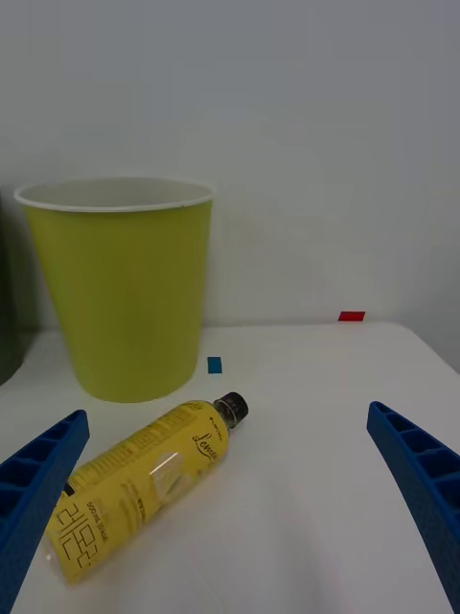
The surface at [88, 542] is 0.05 m above the work surface.
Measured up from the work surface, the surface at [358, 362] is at 0.00 m.
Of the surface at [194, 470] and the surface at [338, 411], the surface at [194, 470] is higher.
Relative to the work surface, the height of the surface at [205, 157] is 0.25 m.
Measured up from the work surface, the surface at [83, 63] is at 0.35 m.
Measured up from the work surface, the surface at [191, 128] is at 0.29 m.
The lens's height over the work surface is 0.30 m.
